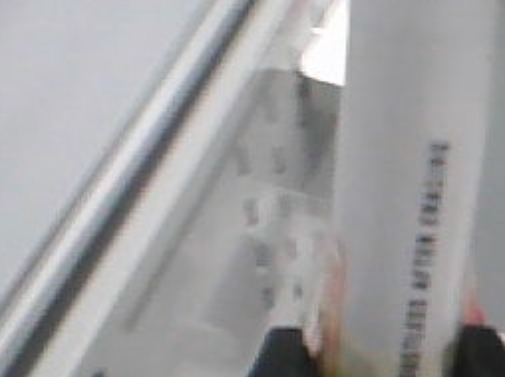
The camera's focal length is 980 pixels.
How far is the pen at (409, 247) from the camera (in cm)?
9.4
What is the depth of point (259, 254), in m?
0.557
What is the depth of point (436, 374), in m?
0.101
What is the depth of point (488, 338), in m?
0.109
